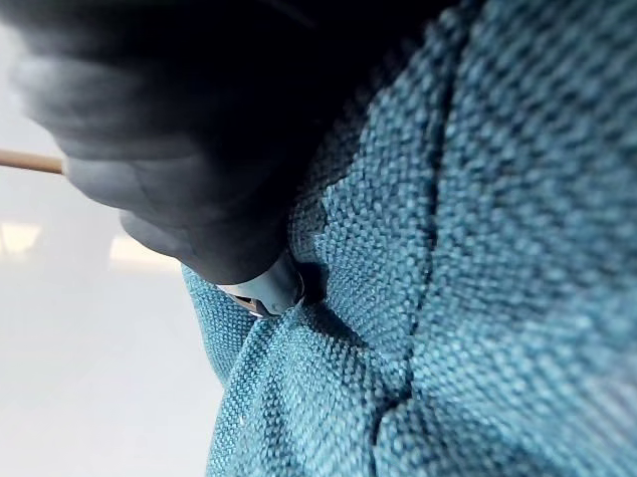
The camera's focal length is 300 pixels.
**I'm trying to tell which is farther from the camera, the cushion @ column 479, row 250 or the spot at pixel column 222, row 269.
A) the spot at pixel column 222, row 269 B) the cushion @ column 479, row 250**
A) the spot at pixel column 222, row 269

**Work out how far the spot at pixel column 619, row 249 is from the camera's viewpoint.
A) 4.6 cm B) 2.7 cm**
B) 2.7 cm

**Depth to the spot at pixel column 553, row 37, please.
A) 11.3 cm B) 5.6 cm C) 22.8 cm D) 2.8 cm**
D) 2.8 cm

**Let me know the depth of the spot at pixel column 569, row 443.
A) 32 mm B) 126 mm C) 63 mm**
A) 32 mm

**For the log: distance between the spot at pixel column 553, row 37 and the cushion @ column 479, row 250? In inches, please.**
0.8 in

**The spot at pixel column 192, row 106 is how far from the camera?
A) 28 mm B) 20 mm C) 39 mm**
C) 39 mm

